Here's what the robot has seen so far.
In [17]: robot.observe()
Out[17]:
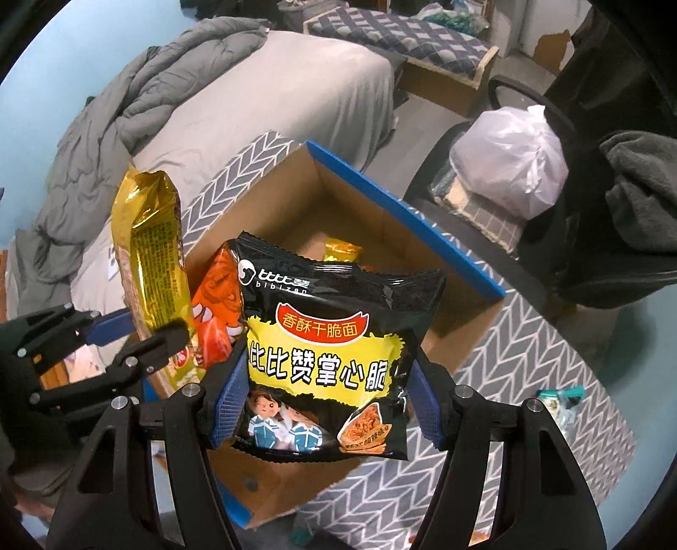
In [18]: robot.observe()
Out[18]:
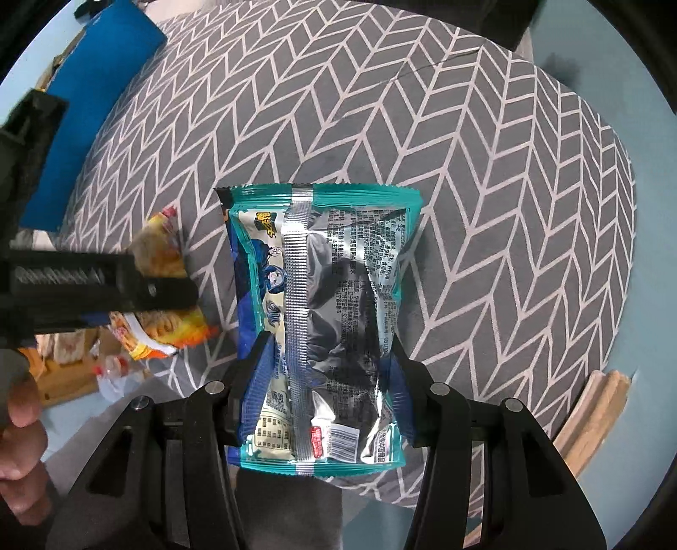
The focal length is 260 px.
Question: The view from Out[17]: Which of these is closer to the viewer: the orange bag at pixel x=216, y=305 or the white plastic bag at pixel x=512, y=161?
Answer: The orange bag

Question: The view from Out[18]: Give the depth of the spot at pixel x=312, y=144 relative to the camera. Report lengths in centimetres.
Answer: Approx. 16.2 cm

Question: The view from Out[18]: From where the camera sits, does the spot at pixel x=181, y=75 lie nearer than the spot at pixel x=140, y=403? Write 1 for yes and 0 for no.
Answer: 0

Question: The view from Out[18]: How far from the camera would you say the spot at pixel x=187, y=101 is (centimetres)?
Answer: Approx. 18.2 cm

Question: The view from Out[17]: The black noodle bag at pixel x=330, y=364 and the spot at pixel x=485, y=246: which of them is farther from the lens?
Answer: The spot at pixel x=485, y=246

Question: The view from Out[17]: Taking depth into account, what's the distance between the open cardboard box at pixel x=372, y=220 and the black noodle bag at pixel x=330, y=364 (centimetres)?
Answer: Approx. 18.6 cm

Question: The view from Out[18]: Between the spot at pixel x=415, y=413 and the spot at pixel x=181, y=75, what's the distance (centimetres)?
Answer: Approx. 33.7 cm

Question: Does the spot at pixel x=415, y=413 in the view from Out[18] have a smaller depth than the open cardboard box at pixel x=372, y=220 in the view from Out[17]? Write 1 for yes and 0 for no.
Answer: 1

